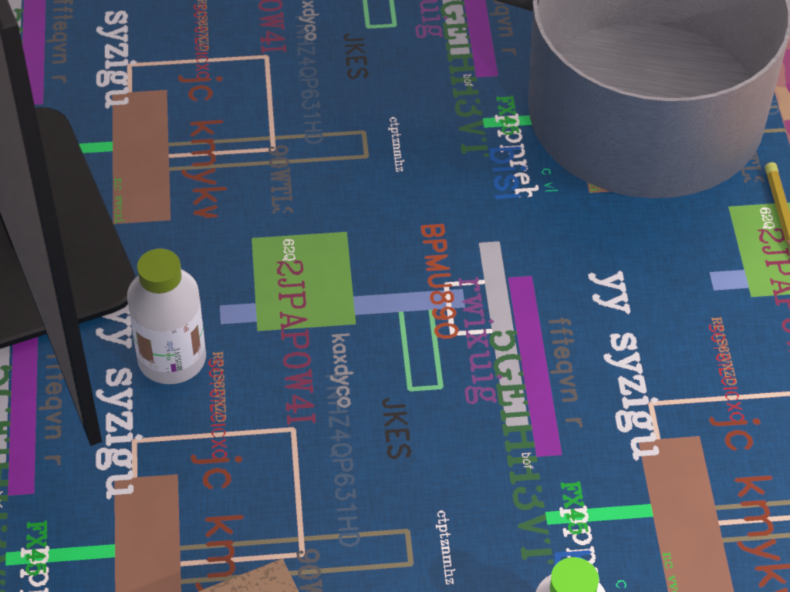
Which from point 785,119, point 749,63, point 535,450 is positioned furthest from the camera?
point 785,119

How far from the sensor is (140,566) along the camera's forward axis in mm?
1365

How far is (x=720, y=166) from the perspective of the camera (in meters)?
1.56

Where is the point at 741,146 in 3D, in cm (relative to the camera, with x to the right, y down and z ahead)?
(27.1, -11.7, 155.8)

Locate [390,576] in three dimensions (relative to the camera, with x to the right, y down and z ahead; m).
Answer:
(-0.003, 0.192, 1.362)

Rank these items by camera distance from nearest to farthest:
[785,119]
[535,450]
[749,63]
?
[535,450], [749,63], [785,119]

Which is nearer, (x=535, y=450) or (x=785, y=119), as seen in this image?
(x=535, y=450)

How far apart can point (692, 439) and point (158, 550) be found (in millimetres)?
389

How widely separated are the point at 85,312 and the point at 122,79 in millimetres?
250

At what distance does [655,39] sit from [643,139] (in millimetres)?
186

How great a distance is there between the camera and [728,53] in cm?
166.2

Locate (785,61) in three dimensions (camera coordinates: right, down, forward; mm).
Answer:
(569, -342, 2893)

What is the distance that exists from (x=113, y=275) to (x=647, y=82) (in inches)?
18.56

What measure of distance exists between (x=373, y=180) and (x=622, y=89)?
8.92 inches

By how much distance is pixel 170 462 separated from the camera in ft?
4.65

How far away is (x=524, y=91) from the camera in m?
1.64

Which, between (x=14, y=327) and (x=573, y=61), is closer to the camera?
(x=14, y=327)

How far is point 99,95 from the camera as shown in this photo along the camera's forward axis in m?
1.64

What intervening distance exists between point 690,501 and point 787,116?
1524 millimetres

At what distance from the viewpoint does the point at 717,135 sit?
1.52m

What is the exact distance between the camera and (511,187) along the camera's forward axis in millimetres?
1576

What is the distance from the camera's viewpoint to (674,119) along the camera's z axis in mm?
1495

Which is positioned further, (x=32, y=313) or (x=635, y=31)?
(x=635, y=31)
